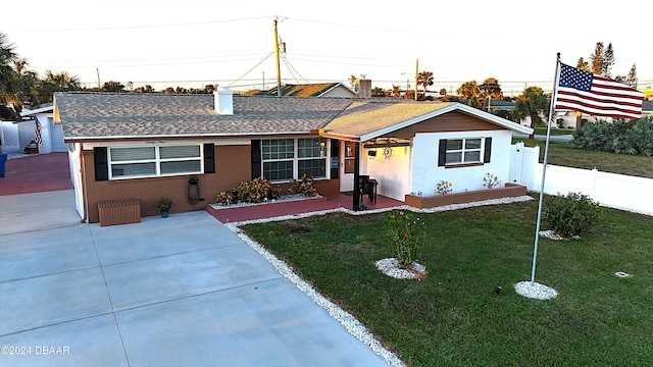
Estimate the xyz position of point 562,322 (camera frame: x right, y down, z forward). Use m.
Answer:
(3.23, 1.91, 5.94)

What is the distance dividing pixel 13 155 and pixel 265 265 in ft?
77.5

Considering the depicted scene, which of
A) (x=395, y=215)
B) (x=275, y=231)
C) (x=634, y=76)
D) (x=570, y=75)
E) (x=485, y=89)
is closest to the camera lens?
(x=570, y=75)

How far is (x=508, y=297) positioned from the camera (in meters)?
6.68

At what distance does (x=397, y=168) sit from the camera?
1363 centimetres

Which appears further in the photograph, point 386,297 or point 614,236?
point 614,236

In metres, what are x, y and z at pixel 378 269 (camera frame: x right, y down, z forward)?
(0.92, 1.54, 7.77)

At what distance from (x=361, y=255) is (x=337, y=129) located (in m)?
5.22

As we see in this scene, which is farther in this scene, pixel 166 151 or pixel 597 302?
pixel 166 151

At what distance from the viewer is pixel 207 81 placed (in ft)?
160

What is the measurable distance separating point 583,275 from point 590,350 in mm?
2784

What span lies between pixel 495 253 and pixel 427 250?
136 centimetres

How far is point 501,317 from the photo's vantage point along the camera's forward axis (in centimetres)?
603

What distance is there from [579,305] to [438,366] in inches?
117

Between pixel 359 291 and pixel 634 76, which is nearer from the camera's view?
pixel 359 291

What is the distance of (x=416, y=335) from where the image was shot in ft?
18.1

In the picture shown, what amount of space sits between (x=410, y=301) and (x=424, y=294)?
1.17ft

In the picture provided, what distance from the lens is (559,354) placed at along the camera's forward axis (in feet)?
16.8

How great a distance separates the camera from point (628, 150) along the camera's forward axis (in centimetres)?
2684

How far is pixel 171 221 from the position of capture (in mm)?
11094

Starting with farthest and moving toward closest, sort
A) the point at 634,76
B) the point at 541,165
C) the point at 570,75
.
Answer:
the point at 634,76, the point at 541,165, the point at 570,75

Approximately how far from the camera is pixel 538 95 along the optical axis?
38.0 m

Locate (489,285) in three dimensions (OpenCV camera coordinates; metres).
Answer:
(2.66, 1.68, 7.09)
